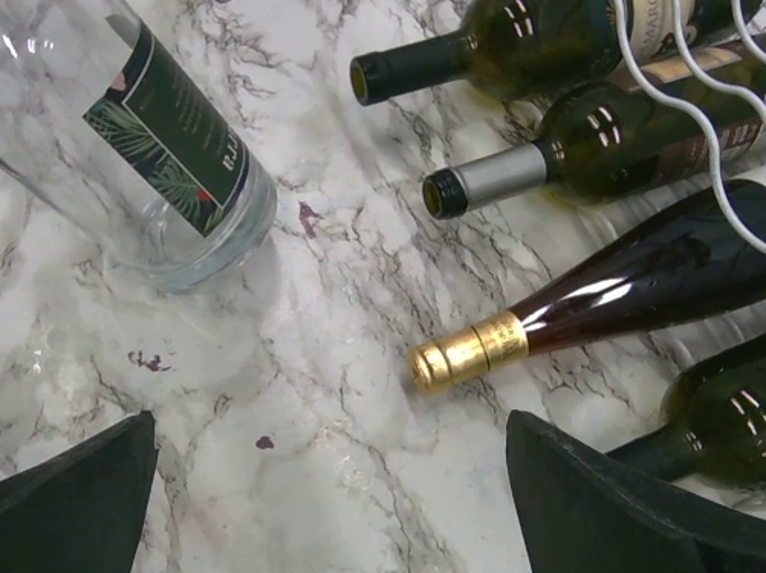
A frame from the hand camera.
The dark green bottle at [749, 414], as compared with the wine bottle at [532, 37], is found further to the right in the image.
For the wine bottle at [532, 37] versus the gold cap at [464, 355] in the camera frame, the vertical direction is up.
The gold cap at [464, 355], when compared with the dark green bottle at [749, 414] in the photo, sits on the left.
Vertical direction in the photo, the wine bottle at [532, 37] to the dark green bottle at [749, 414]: down.
